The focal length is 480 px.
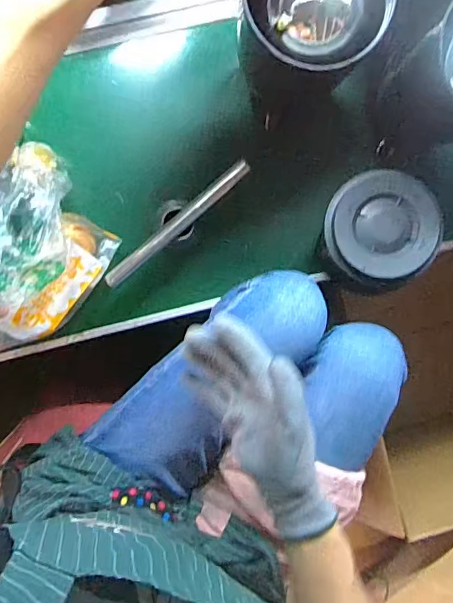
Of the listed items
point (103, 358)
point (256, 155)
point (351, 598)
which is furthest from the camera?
point (103, 358)

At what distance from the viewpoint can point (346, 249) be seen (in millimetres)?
508

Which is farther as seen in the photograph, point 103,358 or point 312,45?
point 103,358

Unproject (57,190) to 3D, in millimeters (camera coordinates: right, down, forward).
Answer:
(-179, -118, 505)

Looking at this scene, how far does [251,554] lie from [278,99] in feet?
1.727

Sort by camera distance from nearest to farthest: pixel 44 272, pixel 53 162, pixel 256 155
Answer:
1. pixel 44 272
2. pixel 53 162
3. pixel 256 155

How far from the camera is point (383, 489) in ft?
2.298

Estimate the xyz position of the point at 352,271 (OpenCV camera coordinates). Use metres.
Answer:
(0.135, -0.033, 0.513)

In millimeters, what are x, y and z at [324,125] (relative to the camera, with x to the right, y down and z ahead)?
(119, -213, 579)

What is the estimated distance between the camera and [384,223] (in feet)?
1.673

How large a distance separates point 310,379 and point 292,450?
15.9cm

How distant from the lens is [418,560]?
859 mm

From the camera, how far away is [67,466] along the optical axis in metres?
0.544

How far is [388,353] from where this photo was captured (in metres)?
0.514

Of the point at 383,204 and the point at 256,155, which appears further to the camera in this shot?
the point at 256,155

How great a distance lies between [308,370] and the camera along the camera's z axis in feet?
1.759

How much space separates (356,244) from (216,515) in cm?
37.5

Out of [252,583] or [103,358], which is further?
[103,358]

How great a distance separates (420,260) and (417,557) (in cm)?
64.0

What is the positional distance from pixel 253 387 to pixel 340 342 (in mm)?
143

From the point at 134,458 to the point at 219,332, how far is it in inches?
8.55

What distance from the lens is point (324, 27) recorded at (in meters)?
0.435

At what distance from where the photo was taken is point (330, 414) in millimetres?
513
